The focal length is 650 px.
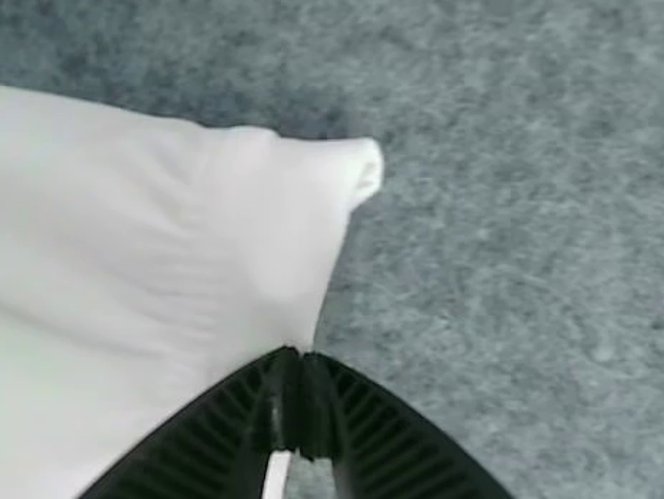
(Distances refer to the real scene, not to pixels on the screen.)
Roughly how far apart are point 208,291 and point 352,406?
3.5cm

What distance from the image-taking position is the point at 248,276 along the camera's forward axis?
4.79 inches

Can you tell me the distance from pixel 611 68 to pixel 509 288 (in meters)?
0.049

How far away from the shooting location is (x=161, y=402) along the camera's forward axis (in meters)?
0.124

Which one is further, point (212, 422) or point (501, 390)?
point (501, 390)

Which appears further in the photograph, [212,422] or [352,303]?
[352,303]

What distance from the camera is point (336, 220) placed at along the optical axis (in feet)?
0.400

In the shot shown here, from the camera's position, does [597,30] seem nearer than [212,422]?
No

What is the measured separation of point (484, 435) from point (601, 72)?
0.078 m

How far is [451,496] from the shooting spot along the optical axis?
0.087m

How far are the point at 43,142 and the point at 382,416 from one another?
0.078 metres

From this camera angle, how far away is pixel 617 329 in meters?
0.133

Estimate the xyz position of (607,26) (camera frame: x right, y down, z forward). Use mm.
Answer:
(56, -45, 129)

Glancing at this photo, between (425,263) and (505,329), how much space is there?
2.2cm

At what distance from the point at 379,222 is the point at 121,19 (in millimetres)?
64

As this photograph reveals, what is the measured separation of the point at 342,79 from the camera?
0.130 m

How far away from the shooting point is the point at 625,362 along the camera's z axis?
5.24 inches

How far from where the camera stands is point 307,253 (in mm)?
122

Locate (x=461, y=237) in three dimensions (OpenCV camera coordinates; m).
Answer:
(0.026, -0.002, 0.132)

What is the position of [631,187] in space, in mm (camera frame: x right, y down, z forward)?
(61, -13, 131)

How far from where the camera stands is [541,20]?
129 mm
